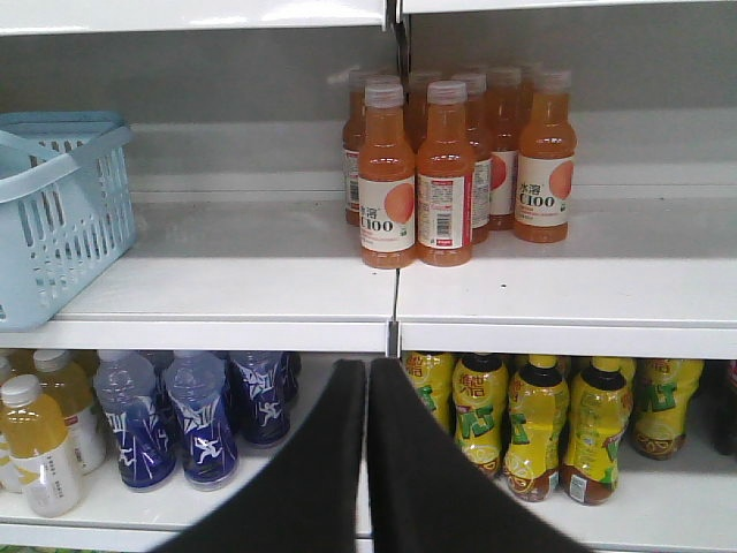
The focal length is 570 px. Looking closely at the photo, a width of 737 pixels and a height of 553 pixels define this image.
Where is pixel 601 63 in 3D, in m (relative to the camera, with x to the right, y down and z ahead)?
(0.309, -0.256, 0.749)

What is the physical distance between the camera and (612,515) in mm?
676

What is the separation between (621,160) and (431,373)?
402 millimetres

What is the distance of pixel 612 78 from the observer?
755 millimetres

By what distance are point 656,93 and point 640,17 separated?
0.100 m

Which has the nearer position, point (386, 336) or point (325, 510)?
point (325, 510)

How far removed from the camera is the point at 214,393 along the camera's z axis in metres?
0.700

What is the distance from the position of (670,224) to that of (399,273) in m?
0.364

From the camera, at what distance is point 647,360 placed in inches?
28.10

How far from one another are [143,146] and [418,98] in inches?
18.01

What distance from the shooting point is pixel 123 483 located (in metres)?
0.757

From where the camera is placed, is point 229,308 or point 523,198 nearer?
point 229,308

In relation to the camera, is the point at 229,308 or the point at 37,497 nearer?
the point at 229,308

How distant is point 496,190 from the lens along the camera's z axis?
27.65 inches

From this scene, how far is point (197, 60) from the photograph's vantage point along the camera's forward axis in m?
0.797

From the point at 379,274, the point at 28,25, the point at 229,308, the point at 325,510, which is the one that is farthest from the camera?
the point at 379,274

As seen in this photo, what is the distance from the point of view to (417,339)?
1.797 feet

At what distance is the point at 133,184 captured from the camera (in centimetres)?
88.2

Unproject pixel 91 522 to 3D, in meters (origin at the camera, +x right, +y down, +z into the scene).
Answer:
(-0.336, 0.324, 0.706)

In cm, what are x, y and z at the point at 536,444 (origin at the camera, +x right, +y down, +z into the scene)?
(19.7, 21.5, 66.3)

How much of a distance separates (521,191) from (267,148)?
0.374 m

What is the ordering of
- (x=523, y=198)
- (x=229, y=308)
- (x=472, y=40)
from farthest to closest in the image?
(x=472, y=40) → (x=523, y=198) → (x=229, y=308)

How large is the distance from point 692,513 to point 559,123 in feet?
1.586
